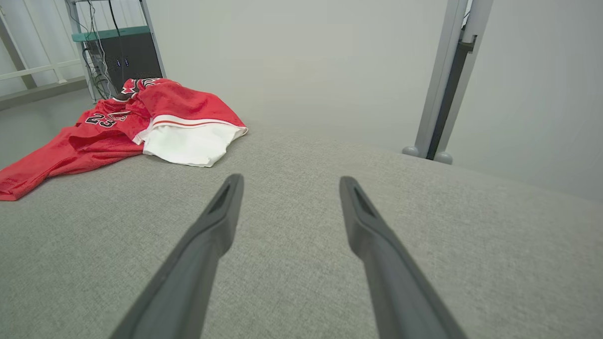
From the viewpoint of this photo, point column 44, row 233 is 232 millimetres away.
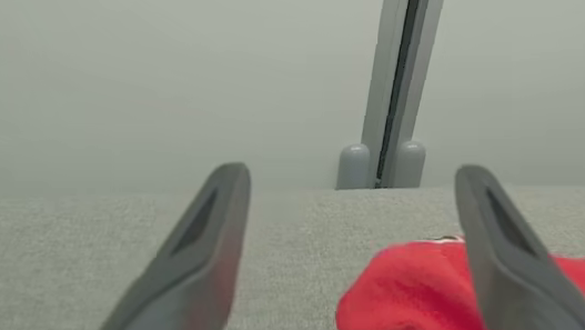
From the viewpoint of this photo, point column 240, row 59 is 610 millimetres away.
